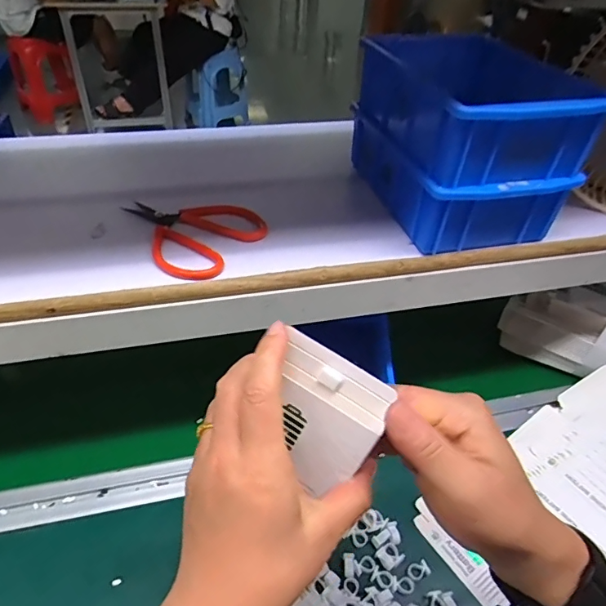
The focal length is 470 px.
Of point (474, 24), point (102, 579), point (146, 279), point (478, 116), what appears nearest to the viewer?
point (478, 116)

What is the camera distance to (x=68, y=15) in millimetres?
2220

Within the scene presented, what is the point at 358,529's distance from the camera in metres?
0.438

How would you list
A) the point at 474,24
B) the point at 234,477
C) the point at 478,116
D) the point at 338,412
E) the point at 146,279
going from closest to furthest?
the point at 234,477 < the point at 338,412 < the point at 478,116 < the point at 146,279 < the point at 474,24

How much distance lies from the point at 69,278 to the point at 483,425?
12.06 inches

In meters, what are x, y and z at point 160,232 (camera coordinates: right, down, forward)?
(-0.119, -0.059, 0.392)

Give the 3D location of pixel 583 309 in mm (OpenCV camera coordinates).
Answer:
(331, 8, 566)

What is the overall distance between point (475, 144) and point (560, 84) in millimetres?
132

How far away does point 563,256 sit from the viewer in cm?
43.1

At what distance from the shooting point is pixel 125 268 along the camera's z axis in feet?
1.201

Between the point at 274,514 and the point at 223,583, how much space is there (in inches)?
1.57

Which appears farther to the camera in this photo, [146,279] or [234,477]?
[146,279]

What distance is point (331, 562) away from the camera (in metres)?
0.415

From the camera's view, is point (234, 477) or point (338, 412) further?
point (338, 412)

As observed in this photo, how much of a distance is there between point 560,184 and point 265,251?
25.1cm

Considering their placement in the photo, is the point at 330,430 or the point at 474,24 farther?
the point at 474,24

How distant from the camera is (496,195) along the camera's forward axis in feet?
1.176

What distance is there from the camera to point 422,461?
0.239 m

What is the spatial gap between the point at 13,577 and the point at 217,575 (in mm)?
297

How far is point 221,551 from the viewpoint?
226 millimetres

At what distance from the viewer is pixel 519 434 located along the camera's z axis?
50.2 cm

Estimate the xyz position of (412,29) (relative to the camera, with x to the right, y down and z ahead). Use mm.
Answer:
(264, -664, 1156)

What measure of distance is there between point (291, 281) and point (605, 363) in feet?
1.398
